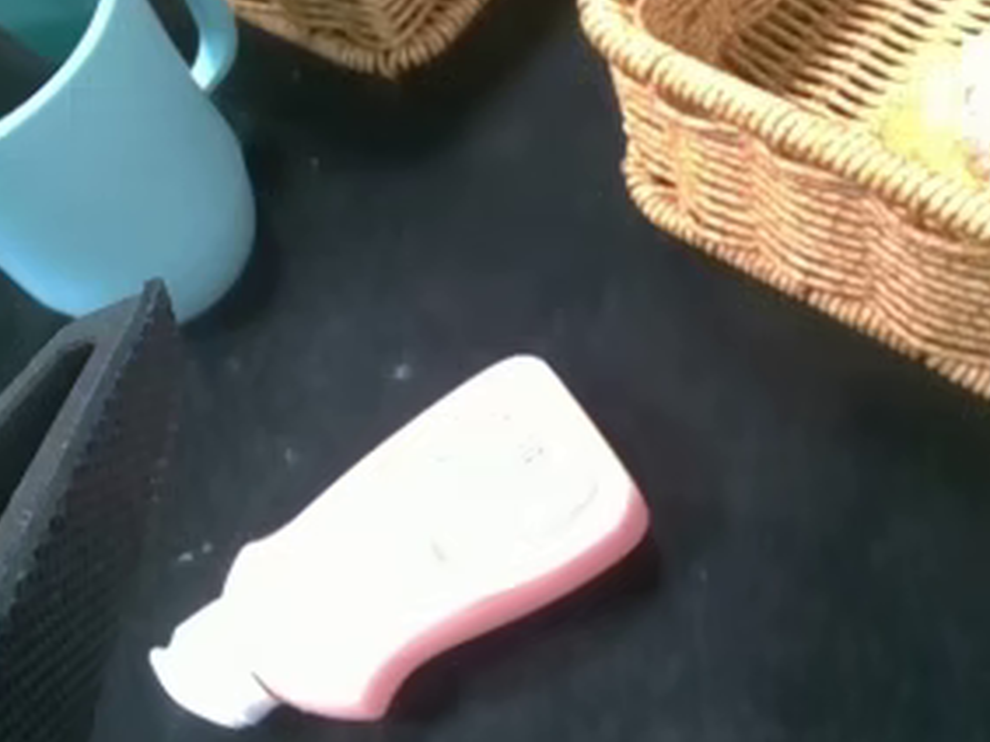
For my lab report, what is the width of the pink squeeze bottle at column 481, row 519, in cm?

4.6 cm or so.

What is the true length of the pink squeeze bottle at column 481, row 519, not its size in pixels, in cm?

That's around 11.1 cm.

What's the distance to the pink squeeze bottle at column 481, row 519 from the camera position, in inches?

Roughly 9.9 in.

